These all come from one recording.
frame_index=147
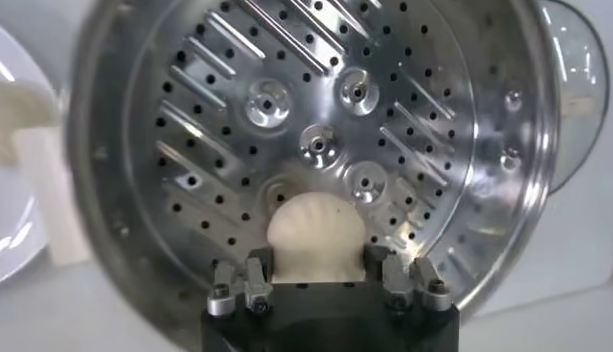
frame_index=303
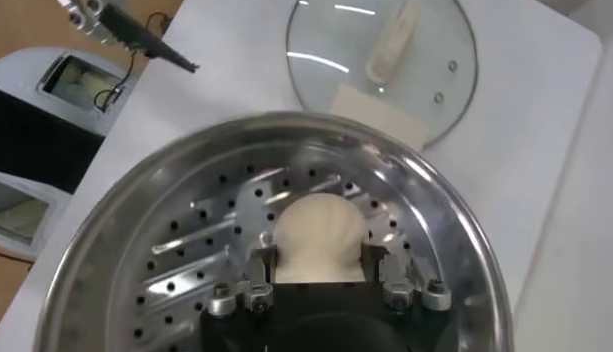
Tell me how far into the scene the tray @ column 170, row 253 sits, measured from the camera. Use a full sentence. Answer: In this image, the depth of the tray @ column 170, row 253 is roughly 0.272 meters.
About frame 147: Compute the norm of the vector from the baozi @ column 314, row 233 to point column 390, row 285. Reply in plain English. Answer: Straight-line distance, the baozi @ column 314, row 233 to point column 390, row 285: 0.082 meters.
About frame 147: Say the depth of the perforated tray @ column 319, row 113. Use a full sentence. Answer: Along the camera's viewing axis, the perforated tray @ column 319, row 113 is 0.259 meters out.
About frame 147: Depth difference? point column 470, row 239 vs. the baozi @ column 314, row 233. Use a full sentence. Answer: With the baozi @ column 314, row 233 set to zero depth, point column 470, row 239 sits at 0.035 meters.
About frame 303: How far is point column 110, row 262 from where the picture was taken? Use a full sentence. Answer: The photo places point column 110, row 262 at a depth of 0.242 meters.
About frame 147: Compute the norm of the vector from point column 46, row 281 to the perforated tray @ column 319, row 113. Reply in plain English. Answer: Straight-line distance, point column 46, row 281 to the perforated tray @ column 319, row 113: 0.373 meters.
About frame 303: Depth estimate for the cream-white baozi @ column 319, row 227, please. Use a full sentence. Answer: Seen from the camera, the cream-white baozi @ column 319, row 227 lies at a depth of 0.234 meters.
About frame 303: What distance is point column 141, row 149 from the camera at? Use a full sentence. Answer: The camera is separated from point column 141, row 149 by 0.417 meters.
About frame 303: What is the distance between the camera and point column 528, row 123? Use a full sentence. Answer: From the lens, point column 528, row 123 is about 0.487 meters away.
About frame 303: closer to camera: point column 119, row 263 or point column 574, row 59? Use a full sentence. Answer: In the comparison between point column 119, row 263 and point column 574, row 59, the closer to the camera is point column 119, row 263.
